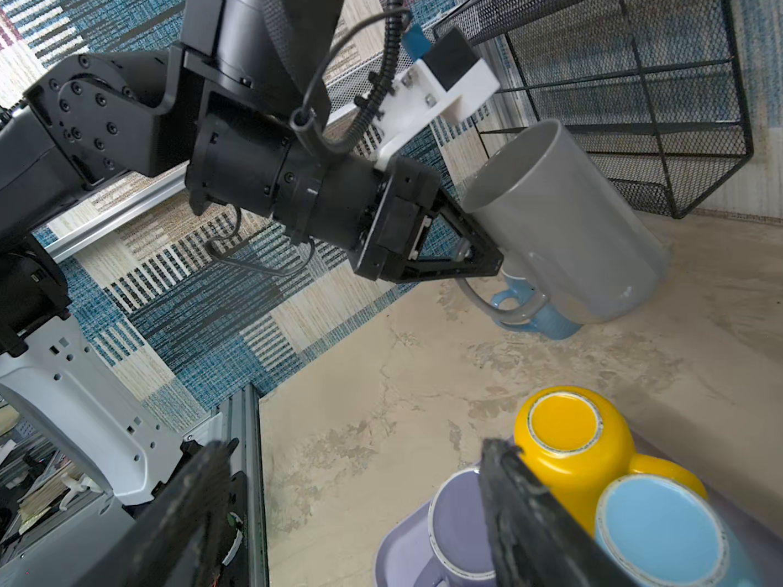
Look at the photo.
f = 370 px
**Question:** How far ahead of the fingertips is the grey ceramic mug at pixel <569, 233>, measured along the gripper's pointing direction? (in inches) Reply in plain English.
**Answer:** Something like 5.6 in.

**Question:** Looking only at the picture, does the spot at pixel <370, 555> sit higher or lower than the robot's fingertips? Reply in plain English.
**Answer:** The spot at pixel <370, 555> is lower in the picture.

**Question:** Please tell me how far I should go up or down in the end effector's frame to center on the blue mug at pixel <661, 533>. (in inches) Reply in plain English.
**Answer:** It's 5.2 in down in the gripper's frame.

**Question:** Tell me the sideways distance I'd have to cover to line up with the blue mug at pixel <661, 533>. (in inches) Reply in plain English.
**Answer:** Approximately 6.7 in to the right.

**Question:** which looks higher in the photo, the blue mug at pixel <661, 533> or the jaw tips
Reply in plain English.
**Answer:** In the photo, the jaw tips appear higher than the blue mug at pixel <661, 533>.

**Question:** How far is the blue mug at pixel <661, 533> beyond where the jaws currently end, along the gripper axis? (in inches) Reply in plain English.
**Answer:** 2.1 in more.

